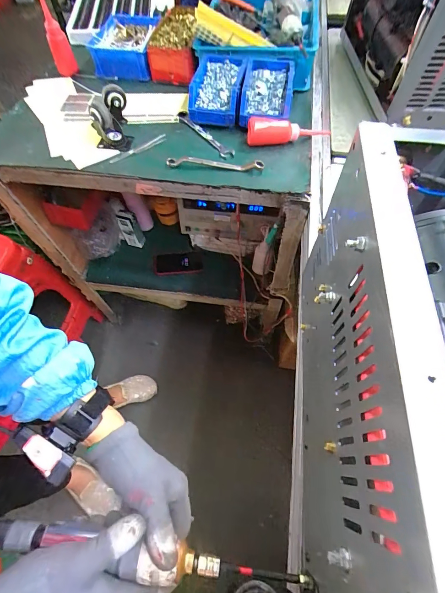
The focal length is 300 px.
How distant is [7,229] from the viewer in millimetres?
970

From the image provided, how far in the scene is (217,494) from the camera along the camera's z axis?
96.9 centimetres

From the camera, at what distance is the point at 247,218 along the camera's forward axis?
2.930ft

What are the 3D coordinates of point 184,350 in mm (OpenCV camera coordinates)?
(-153, 215, 1211)

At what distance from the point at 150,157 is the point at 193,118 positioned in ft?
0.421

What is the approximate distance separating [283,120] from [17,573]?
728 mm

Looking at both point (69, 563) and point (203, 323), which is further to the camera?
point (203, 323)

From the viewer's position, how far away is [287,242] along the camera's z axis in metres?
0.635

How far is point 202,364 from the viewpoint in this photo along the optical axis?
3.901ft

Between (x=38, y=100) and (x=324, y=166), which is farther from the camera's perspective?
(x=38, y=100)

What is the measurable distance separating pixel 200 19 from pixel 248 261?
607 mm

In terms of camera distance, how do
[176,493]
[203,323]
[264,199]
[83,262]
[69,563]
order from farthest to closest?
[203,323] → [83,262] → [264,199] → [176,493] → [69,563]

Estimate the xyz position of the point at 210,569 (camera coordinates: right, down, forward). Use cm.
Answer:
(-1.2, 26.9, 29.9)

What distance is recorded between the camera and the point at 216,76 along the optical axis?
0.632 m

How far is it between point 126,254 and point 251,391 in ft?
2.207

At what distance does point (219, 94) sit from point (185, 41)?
0.645ft

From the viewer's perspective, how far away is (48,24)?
2.257 ft

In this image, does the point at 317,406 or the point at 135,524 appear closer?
the point at 135,524

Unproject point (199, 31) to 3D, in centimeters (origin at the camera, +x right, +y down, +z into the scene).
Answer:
(-5.1, -59.0, 67.3)

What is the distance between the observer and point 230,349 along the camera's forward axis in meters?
1.189

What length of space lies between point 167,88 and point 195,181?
33.0 cm

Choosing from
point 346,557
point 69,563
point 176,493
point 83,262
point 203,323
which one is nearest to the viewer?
point 346,557

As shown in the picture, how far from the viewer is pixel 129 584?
291 millimetres
